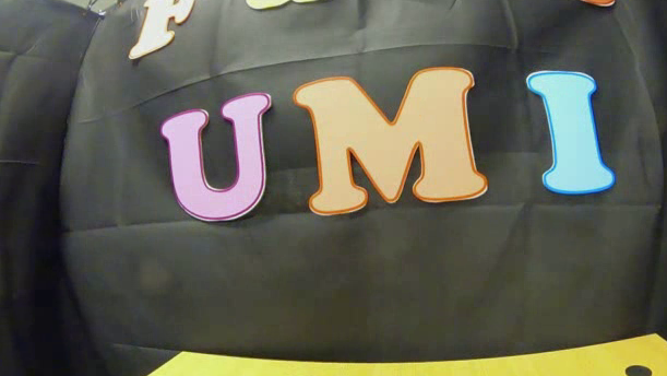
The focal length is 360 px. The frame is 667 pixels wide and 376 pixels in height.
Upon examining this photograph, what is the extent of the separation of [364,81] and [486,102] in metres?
0.24

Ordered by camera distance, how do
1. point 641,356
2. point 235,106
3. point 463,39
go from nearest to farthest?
1. point 641,356
2. point 463,39
3. point 235,106

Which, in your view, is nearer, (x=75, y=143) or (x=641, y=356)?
(x=641, y=356)

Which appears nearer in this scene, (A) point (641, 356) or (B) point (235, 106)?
(A) point (641, 356)

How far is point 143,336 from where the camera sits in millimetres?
767

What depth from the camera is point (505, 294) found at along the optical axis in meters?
0.61

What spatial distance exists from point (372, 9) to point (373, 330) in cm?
79.5

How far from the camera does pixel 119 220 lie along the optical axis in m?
0.78

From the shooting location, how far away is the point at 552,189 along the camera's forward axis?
2.000ft

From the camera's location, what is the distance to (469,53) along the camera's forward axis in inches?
26.38

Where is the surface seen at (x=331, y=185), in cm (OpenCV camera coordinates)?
(-0.4, -0.8, 70.2)

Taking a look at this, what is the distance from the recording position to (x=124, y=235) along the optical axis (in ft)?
2.56

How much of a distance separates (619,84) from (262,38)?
0.80m

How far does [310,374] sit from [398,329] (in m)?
0.20

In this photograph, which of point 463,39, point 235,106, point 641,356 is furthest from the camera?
point 235,106

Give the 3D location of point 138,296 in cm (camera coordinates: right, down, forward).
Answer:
(-50.0, 27.3, 77.4)

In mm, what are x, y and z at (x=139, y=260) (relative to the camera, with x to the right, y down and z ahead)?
(-480, 169, 779)

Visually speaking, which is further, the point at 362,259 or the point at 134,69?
the point at 134,69

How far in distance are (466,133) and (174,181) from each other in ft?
2.08

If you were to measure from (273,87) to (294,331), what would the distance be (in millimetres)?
593

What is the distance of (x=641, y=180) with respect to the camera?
56.2cm

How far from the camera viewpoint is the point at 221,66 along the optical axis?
2.605ft

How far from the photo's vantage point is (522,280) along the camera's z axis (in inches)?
23.84
